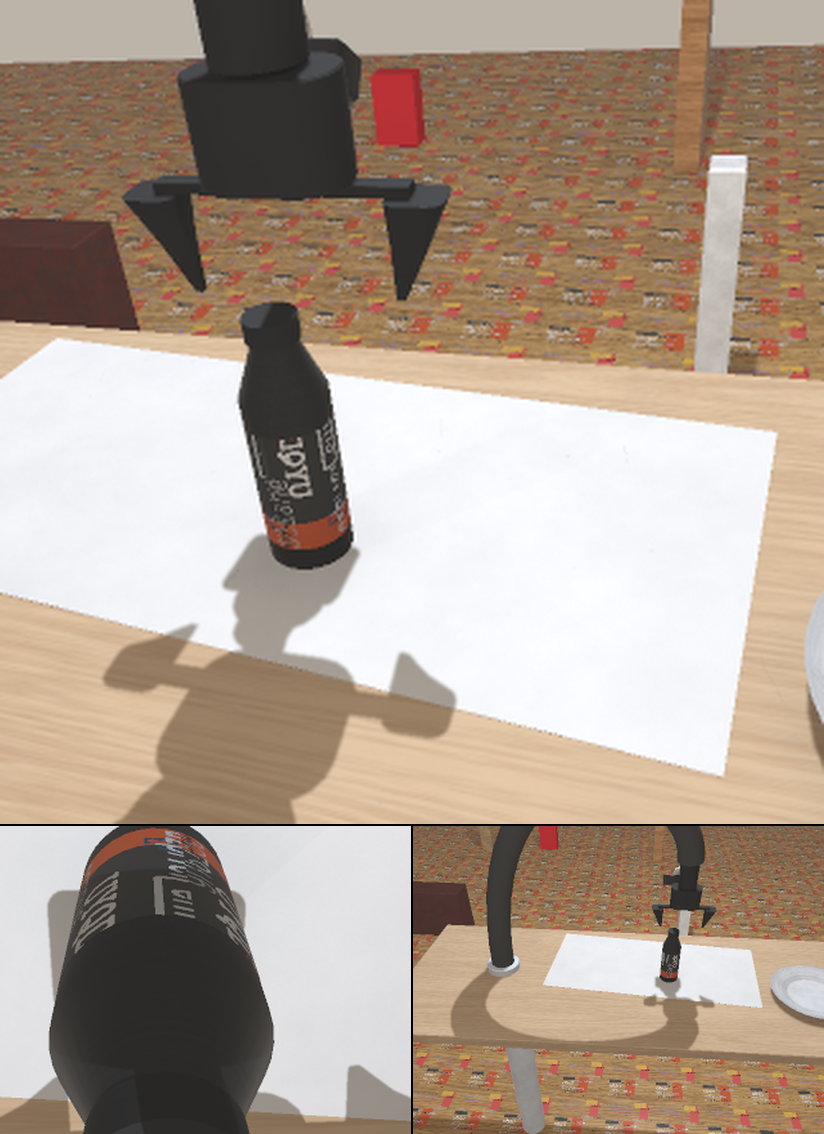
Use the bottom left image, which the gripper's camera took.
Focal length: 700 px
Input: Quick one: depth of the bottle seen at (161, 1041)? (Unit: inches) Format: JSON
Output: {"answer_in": 5.0}
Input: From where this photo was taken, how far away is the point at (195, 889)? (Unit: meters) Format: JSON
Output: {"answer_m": 0.178}
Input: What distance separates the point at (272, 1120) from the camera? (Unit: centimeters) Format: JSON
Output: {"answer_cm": 29.7}
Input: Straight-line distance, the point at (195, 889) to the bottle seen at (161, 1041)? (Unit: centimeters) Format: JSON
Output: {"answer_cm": 6.2}
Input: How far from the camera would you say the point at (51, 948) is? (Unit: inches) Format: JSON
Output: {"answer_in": 10.0}
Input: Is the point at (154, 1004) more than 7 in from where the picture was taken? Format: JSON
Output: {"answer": false}
